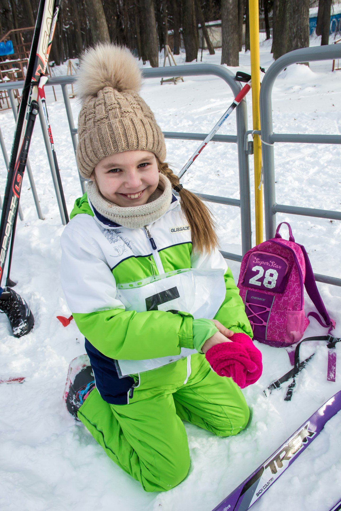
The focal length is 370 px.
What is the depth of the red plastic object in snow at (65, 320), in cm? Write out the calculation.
Edges: (56, 318), (73, 318)
Actual size ~ 10.9 cm
Size in pixels = 73 - 56 = 17 px
Depth = focal length * actual size / size in pixels = 370 * 10.9 / 17 = 237.2 cm
